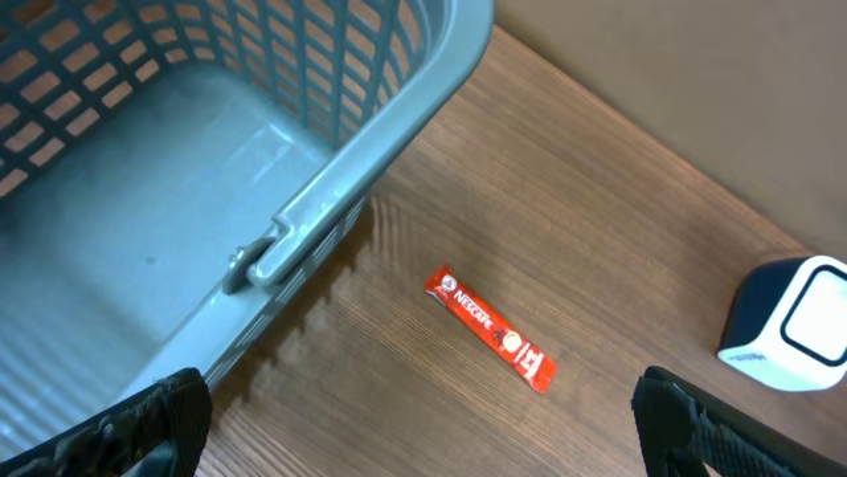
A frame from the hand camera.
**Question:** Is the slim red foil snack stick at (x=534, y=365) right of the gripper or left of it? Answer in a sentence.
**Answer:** Aligning the TCP with the slim red foil snack stick requires a shift to the right.

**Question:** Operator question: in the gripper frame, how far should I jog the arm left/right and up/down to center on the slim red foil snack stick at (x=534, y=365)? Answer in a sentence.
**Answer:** In the gripper frame, pointing the fingers straight at the slim red foil snack stick at (x=534, y=365) calls for a shift of 4.2 in to the right and 8.7 in down.

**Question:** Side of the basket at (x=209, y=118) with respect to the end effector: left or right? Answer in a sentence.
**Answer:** Relative to the gripper, the basket is on the left.

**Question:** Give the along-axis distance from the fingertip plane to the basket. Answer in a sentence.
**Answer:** Ignoring sideways offset, the basket is ahead of the fingertips along the approach axis by 13.5 in.

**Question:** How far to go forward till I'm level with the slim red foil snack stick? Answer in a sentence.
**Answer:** Along the gripper's pointing direction, the slim red foil snack stick lies ahead of the fingertips by 9.9 in.

